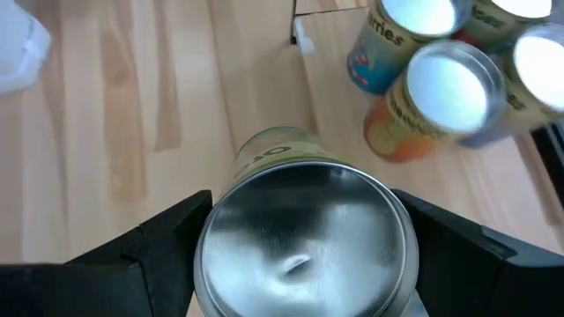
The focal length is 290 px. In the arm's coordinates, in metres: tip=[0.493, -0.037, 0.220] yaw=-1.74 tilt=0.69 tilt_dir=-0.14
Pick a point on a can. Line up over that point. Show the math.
Can: pixel (303, 242)
Going straight down, the gripper lands at: (310, 207)
Offset right in the image ≈ -0.003 m
Offset up in the image ≈ -0.014 m
Image right, in the arm's axes = (cos(yaw), sin(yaw)) = (cos(-1.74), sin(-1.74)) = (-0.168, -0.986)
Image up, in the arm's axes = (-sin(yaw), cos(yaw)) = (0.986, -0.168)
Move = offset right × image right + offset up × image up = -0.003 × (-0.168, -0.986) + (-0.014) × (0.986, -0.168) = (-0.013, 0.005) m
Target = tip + move = (0.493, -0.037) + (-0.013, 0.005) = (0.480, -0.032) m
Distance to move = √((-0.013)² + 0.005²) = 0.014 m
Lined up before moving (within 0.02 m)? 0.014 < 0.02, so yes
